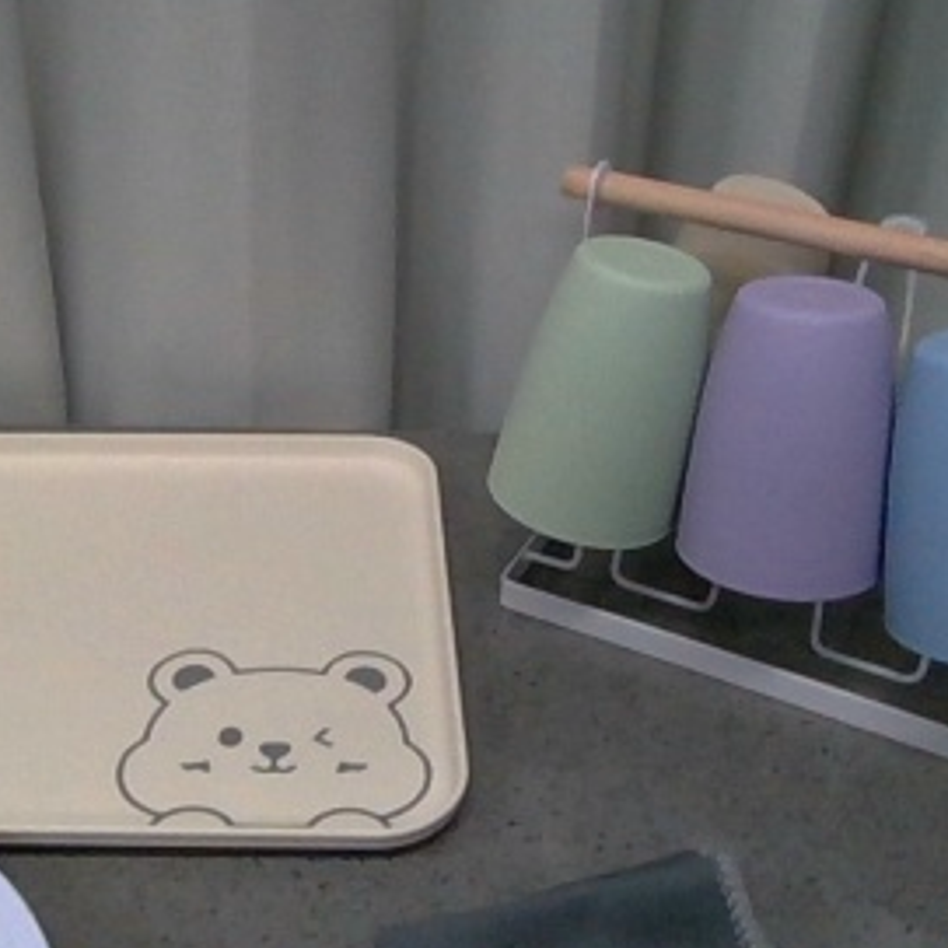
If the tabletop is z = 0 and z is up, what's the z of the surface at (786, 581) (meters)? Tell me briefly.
The surface at (786, 581) is 0.06 m above the tabletop.
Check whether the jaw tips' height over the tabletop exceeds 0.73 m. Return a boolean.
false
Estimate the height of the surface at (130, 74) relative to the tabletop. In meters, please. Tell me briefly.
Measured up from the tabletop, the surface at (130, 74) is at 0.19 m.
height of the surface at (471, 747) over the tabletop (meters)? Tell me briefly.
Measured up from the tabletop, the surface at (471, 747) is at 0.00 m.
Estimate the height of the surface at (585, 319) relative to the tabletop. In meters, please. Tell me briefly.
Measured up from the tabletop, the surface at (585, 319) is at 0.14 m.
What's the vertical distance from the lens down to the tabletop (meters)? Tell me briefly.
The camera is 0.36 m above the tabletop.
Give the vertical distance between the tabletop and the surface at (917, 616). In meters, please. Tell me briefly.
The surface at (917, 616) is 0.07 m above the tabletop.
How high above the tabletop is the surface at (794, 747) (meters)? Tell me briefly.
Measured up from the tabletop, the surface at (794, 747) is at 0.00 m.
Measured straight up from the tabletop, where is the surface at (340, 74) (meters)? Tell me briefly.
The surface at (340, 74) is 0.19 m above the tabletop.
